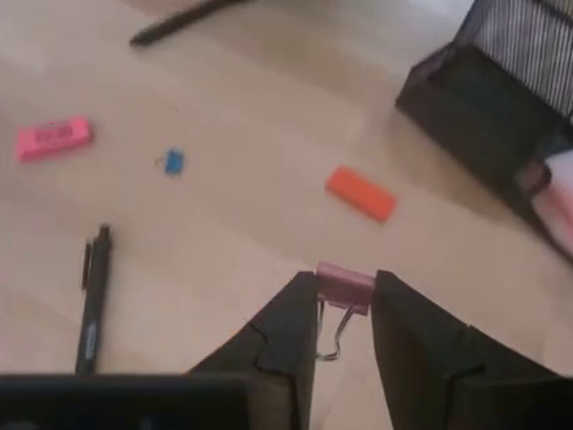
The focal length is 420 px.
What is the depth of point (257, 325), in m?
0.08
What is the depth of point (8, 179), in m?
0.28
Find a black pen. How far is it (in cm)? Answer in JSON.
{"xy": [91, 311], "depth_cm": 24.7}
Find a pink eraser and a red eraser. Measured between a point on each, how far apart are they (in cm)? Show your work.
Pink eraser: at (53, 136), depth: about 29.3 cm
Red eraser: at (361, 192), depth: about 30.3 cm
Offset in the image plane: about 21.9 cm
Depth offset = 30.3 - 29.3 = 1.0 cm
Distance = sqrt(offset in the image plane^2 + depth offset^2) = sqrt(21.9^2 + 1.0^2) = 21.9 cm
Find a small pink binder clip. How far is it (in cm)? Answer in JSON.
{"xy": [344, 288], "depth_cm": 10.4}
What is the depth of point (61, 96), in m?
0.31
